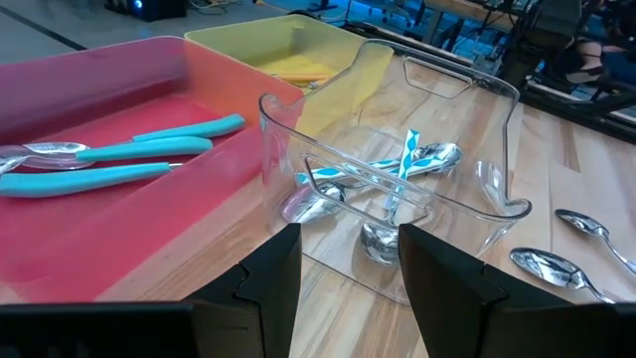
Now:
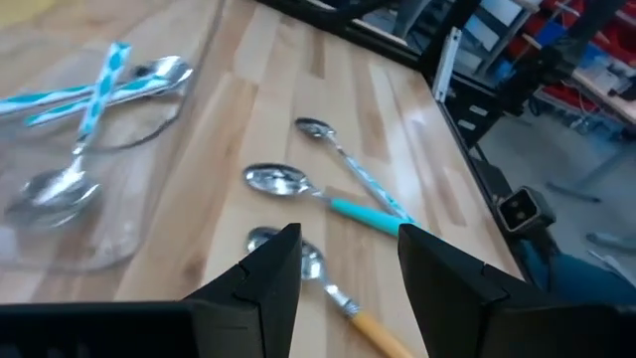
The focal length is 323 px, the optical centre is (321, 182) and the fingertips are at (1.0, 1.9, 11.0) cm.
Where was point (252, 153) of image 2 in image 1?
[517, 236]
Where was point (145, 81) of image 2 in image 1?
[428, 160]
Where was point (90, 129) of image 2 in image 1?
[402, 191]
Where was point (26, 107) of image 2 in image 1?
[362, 170]
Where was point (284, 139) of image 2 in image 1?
[547, 228]
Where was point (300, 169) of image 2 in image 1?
[571, 261]
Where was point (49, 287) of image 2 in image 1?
[379, 308]
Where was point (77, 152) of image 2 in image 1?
[393, 207]
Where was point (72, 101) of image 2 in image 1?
[385, 170]
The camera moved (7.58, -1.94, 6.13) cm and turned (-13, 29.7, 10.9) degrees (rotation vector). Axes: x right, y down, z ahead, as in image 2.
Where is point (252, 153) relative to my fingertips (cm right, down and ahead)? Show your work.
Same point in image 1: (517, 236)
Lens distortion: small
With the camera's turn undone = (517, 236) rotated by (13, -29.7, -10.9) degrees = (329, 141)
Parallax in x = 329 - 252 = 77 px
Pixels from centre = 329 - 321 = 8 px
Depth = (focal length * move right - pixels from centre * move ahead) / parallax = (323 * 7.58 - 8 * 6.13) / 77 = (2448.34 - 49.04) / 77 = 2399.3 / 77 = 31.2 cm
Right of the camera = (x - centre x) * depth / focal length = (252 - 321) * 31.2 / 323 = -6.7 cm
Down from the camera = (y - centre y) * depth / focal length = (153 - 182) * 31.2 / 323 = -2.8 cm
Offset = (right, down, depth) - fingertips = (-6.7, -2.8, 31.2) - (1.0, 1.9, 11.0) = (-7.7, -4.7, 20.2) cm
Between the fingers? no
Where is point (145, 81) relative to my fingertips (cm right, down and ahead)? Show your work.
Same point in image 1: (428, 160)
Lens distortion: small
With the camera's turn undone = (428, 160) rotated by (13, -29.7, -10.9) degrees = (244, 80)
Parallax in x = 244 - 145 = 99 px
Pixels from centre = 244 - 321 = -77 px
Depth = (focal length * move right - pixels from centre * move ahead) / parallax = (323 * 7.58 - (-77) * 6.13) / 99 = (2448.34 - (-472.01)) / 99 = 2920.35 / 99 = 29.5 cm
Right of the camera = (x - centre x) * depth / focal length = (145 - 321) * 29.5 / 323 = -16.1 cm
Down from the camera = (y - centre y) * depth / focal length = (81 - 182) * 29.5 / 323 = -9.2 cm
Offset = (right, down, depth) - fingertips = (-16.1, -9.2, 29.5) - (1.0, 1.9, 11.0) = (-17.1, -11.1, 18.5) cm
Between the fingers? no
